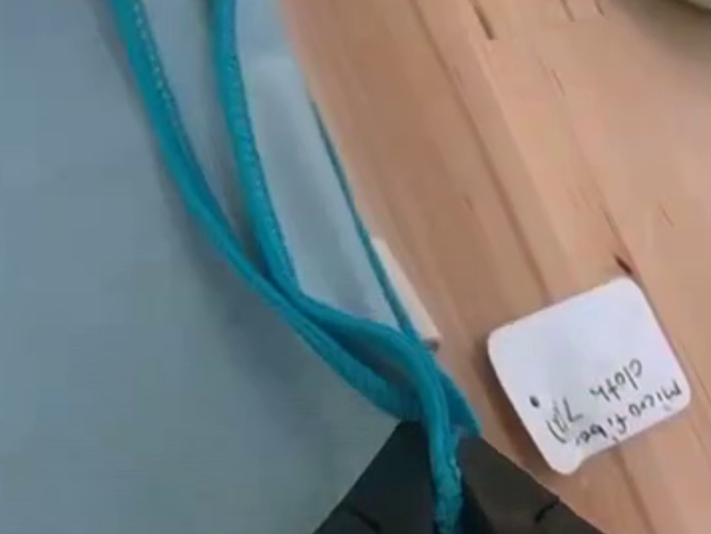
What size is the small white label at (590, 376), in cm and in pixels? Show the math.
Actual size: about 3.6 cm
Edges: (553, 303), (623, 440)
Apparent size = sqrt((623 - 553)^2 + (440 - 303)^2) = 154 px
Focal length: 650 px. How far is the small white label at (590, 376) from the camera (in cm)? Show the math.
Depth = focal length * actual size / apparent size = 650 * 3.6 / 154 = 15.2 cm
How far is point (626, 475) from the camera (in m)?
0.149
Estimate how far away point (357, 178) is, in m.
0.151
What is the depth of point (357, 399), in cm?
13.7
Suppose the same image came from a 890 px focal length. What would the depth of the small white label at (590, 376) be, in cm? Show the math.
Depth = focal length * actual size / apparent size = 890 * 3.6 / 154 = 20.8 cm
